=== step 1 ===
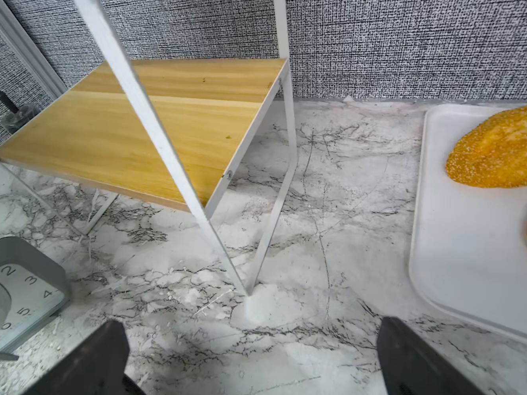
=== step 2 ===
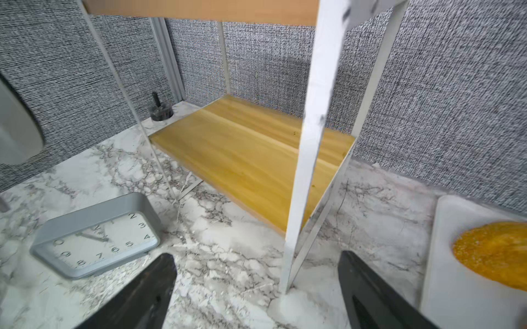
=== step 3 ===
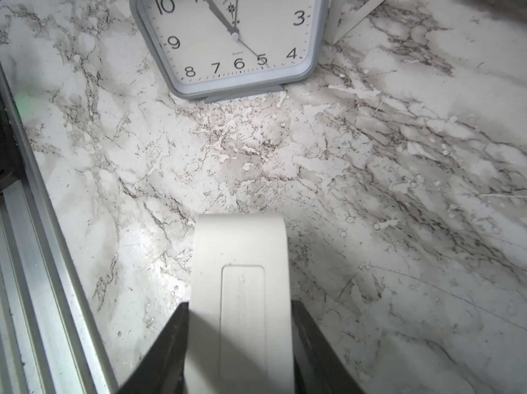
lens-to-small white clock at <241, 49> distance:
8.1 in.
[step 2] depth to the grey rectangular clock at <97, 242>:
11.7 in.
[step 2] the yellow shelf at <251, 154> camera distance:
11.2 in.
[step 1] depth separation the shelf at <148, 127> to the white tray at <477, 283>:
6.0 in.
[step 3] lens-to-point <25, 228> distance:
7.9 in.
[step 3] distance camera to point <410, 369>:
6.4 in.
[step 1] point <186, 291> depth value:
13.2 in.
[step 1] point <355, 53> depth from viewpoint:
18.1 in.
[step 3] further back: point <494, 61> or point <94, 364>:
Point <494, 61>.
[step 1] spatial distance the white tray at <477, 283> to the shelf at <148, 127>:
13.2 in.
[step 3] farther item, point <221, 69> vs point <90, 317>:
Point <221, 69>.
